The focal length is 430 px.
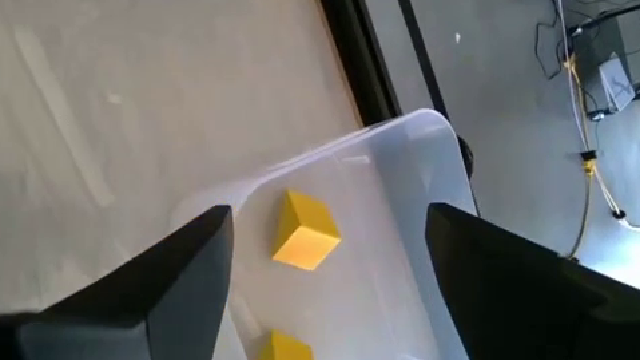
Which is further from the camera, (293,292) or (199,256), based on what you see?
(293,292)

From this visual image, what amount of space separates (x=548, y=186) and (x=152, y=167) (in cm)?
243.1

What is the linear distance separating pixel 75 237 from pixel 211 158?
0.255 feet

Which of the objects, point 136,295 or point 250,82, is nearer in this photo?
point 136,295

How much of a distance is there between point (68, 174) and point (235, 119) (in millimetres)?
92

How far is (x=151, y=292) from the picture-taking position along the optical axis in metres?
0.06

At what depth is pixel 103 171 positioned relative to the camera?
0.20 m

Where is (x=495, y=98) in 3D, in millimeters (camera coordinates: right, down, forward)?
(795, -375, 2027)

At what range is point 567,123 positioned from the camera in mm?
2474

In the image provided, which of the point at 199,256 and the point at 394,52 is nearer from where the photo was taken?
the point at 199,256

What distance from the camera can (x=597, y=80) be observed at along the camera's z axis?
102.84 inches

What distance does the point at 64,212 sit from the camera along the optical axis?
0.613 ft

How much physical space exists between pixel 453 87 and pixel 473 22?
0.37 metres

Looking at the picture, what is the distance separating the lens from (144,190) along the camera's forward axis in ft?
0.69

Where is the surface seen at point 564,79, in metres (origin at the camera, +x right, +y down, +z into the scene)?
(1.360, -0.563, 2.492)

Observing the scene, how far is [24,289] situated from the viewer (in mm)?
176

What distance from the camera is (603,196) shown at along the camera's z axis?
2.72 meters

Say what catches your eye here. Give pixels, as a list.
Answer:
- clear bin (397, 151)
